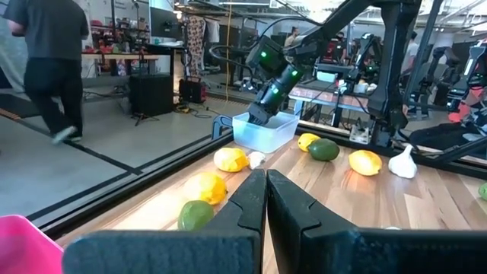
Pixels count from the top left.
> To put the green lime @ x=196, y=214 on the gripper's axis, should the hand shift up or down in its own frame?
down
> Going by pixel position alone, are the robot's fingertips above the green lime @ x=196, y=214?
yes
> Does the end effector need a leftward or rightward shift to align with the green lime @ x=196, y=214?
left
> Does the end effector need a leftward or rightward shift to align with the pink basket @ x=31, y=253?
left
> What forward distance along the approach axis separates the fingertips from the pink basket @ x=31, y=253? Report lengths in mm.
91
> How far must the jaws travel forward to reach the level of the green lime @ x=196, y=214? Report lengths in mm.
162
